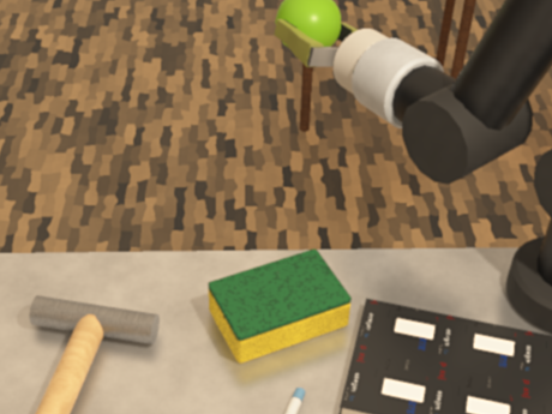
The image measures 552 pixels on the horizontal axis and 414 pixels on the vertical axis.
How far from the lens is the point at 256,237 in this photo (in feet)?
6.781

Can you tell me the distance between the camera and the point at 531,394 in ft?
2.322

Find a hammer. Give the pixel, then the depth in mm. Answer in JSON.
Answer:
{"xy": [64, 388], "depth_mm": 689}

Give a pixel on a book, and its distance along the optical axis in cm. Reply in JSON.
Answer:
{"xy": [454, 376], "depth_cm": 72.0}

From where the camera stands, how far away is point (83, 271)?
2.693ft

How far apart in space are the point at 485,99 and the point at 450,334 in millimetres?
204

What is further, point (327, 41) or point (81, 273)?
point (327, 41)

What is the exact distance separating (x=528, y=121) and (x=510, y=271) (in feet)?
0.458

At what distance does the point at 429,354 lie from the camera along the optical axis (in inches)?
28.99

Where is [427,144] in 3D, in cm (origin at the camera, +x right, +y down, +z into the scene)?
(13.2, -5.4, 75.5)

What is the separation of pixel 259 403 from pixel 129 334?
0.129 metres

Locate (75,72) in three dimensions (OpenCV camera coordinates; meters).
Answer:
(-0.598, -0.399, 2.582)

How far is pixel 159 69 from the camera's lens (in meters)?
2.606

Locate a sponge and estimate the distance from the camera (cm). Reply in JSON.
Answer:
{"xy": [279, 305], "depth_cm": 74.6}

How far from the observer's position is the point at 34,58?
263.7cm

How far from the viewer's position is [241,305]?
0.745 metres

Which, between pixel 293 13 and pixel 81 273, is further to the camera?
pixel 293 13

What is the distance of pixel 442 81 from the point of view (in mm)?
777

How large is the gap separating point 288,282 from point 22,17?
91.23 inches
